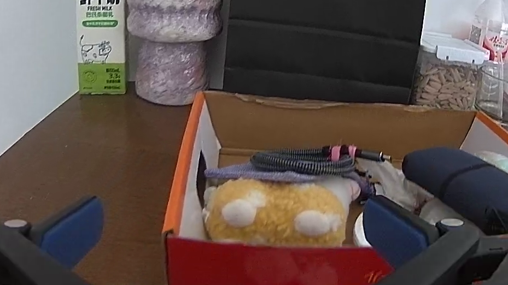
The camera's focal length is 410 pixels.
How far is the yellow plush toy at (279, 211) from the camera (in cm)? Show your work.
Physical span ≈ 10.2 cm
Opposite edges: (204, 211), (348, 211)
Span in the image = 348 - 204 = 144 px
Distance from the camera = focal length × physical span / span in the image = 410 × 10.2 / 144 = 29.0 cm
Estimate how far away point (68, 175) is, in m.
0.379
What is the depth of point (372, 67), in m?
0.513
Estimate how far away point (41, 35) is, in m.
0.670
